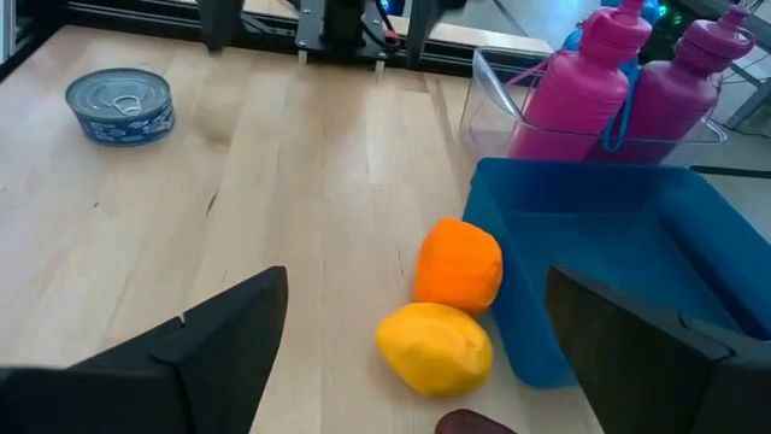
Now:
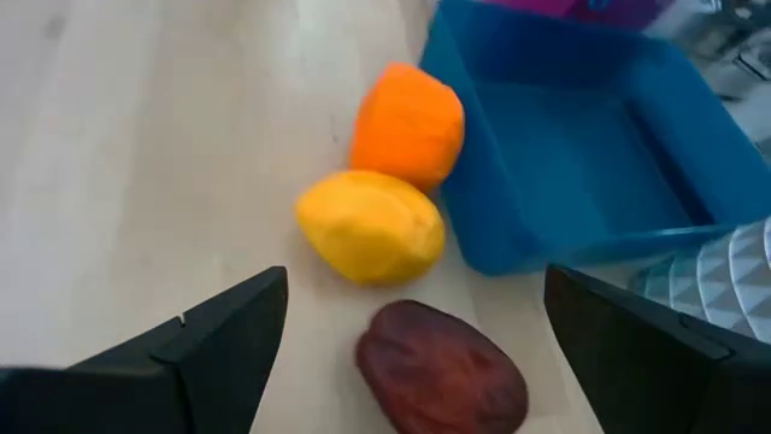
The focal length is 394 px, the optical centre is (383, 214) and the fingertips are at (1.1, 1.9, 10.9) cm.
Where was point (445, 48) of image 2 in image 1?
[482, 197]
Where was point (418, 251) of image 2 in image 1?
[471, 368]
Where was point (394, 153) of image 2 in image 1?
[448, 289]
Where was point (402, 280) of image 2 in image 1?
[461, 393]
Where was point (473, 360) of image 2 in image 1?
out of view
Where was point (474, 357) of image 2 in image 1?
out of view
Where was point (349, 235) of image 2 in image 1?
[416, 355]
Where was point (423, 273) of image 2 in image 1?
[478, 387]
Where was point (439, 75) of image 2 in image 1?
[479, 223]
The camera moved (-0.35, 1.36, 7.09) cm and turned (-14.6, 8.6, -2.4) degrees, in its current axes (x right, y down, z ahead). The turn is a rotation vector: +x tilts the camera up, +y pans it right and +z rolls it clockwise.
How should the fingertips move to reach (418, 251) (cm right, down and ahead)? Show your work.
Match in image 1: (471, 368)
Lens distortion: small
Without the rotation = (471, 368) rotated by (14.6, -8.6, 2.4) degrees = (403, 261)
Disparity in x = 403 - 418 = -15 px
Pixels from centre = 403 - 383 = 20 px
Depth = (focal length × move right - pixels from centre × move ahead) / disparity = (394 × (-0.35) - 20 × 7.09) / (-15) = (-137.9 - 141.8) / (-15) = -279.7 / (-15) = 18.6 cm
Right of the camera = (x - centre x) × depth / focal length = (418 - 383) × 18.6 / 394 = 1.7 cm
Down from the camera = (y - centre y) × depth / focal length = (251 - 214) × 18.6 / 394 = 1.7 cm
From the fingertips = (right, down, depth) - fingertips = (1.7, 1.7, 18.6) - (1.1, 1.9, 10.9) = (0.6, -0.2, 7.7) cm
Is that point where the fingertips would close? no
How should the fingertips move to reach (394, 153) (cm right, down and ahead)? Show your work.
Match in image 1: (448, 289)
Lens distortion: small
Without the rotation = (448, 289) rotated by (14.6, -8.6, 2.4) degrees = (386, 189)
Disparity in y = 189 - 153 = 36 px
Pixels from centre = 189 - 214 = -25 px
Depth = (focal length × move down - pixels from centre × move ahead) / disparity = (394 × 1.36 - (-25) × 7.09) / 36 = (535.84 - (-177.25)) / 36 = 713.09 / 36 = 19.8 cm
Right of the camera = (x - centre x) × depth / focal length = (394 - 383) × 19.8 / 394 = 0.6 cm
Down from the camera = (y - centre y) × depth / focal length = (153 - 214) × 19.8 / 394 = -3.1 cm
From the fingertips = (right, down, depth) - fingertips = (0.6, -3.1, 19.8) - (1.1, 1.9, 10.9) = (-0.5, -5.0, 8.9) cm
Is that point where the fingertips would close? no
